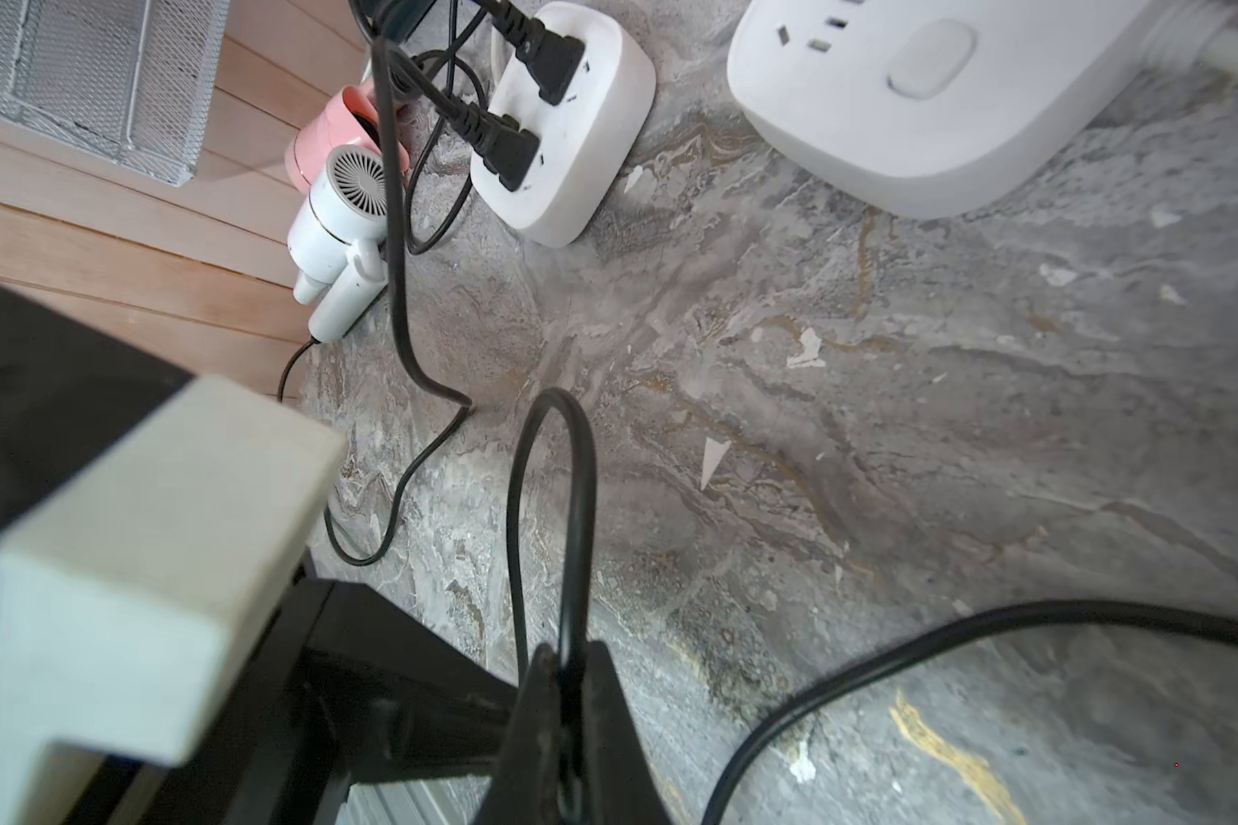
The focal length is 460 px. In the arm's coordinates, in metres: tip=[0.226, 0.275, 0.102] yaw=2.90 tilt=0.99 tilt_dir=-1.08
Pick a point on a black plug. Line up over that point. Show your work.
Black plug: pixel (548, 52)
Spot straight below the gripper: (767, 607)
Error right in the picture ≈ -0.062 m
Error up in the picture ≈ 0.221 m
Picture right, in the arm's axes = (cos(yaw), sin(yaw)) = (cos(2.90), sin(2.90)) = (-0.971, 0.239)
Picture up, in the arm's axes = (-sin(yaw), cos(yaw)) = (-0.239, -0.971)
Move = error right × picture right + error up × picture up = -0.062 × (-0.971, 0.239) + 0.221 × (-0.239, -0.971) = (0.007, -0.229) m
Goal = tip + move = (0.226, 0.275) + (0.007, -0.229) = (0.233, 0.046) m
Length of the move = √(0.007² + (-0.229)²) = 0.229 m
Lined up to begin with (within 0.02 m)? 0.229 ≥ 0.02, so no
